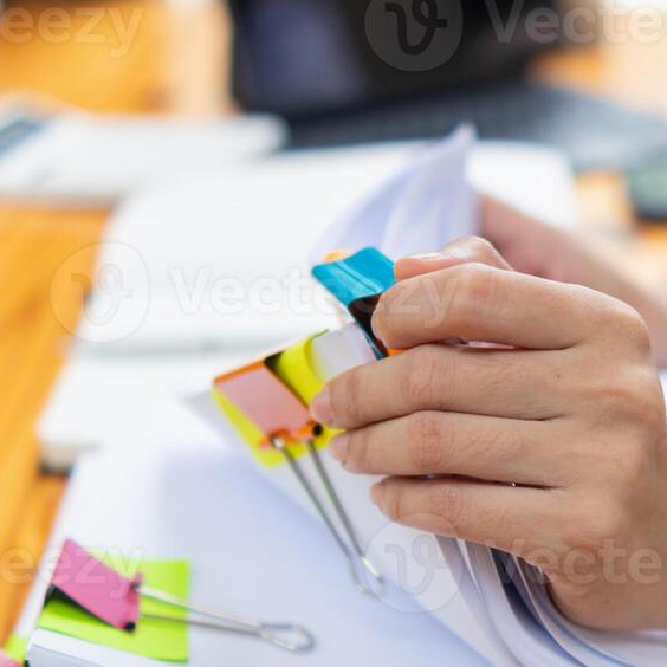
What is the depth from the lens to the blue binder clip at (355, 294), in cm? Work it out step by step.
Edge pixels: (317, 264), (389, 355)
Actual size across the line of sight ~ 4.2 cm
Size in pixels = sqrt((389 - 317)**2 + (355 - 264)**2) = 116 px
Focal length ~ 1250 px
Depth = focal length * actual size / size in pixels = 1250 * 4.2 / 116 = 45.3 cm
